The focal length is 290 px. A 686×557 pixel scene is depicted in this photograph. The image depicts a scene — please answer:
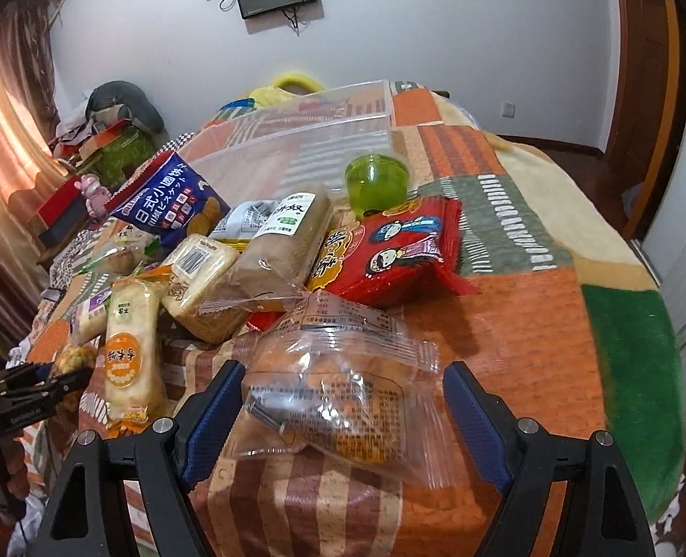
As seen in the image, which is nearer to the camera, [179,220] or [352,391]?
[352,391]

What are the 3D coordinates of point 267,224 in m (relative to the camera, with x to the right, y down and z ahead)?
(-0.045, -0.032, 0.170)

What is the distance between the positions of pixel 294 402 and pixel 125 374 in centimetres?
10.3

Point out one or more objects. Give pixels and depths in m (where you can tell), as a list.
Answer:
- clear plastic bin (305, 133)
- clear wrapped pastry pack (333, 394)
- red pack (395, 252): 0.125 m
- green cup (376, 183): 0.188 m

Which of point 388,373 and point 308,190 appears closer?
point 388,373

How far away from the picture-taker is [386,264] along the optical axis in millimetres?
122

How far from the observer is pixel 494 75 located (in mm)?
1187

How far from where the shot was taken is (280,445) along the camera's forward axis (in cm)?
10.1

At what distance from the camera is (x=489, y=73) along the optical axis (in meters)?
1.185

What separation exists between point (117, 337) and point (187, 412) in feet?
0.313

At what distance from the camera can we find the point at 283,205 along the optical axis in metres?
0.190

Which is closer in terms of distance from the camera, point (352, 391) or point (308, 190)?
point (352, 391)

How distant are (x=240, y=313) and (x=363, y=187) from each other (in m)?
0.112

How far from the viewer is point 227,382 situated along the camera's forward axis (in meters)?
0.090

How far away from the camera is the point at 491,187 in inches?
7.83

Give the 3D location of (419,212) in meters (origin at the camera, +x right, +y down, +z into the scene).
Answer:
(0.037, -0.033, 0.139)

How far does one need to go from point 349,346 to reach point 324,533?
74 mm

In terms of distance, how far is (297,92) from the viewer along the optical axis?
134.9 centimetres
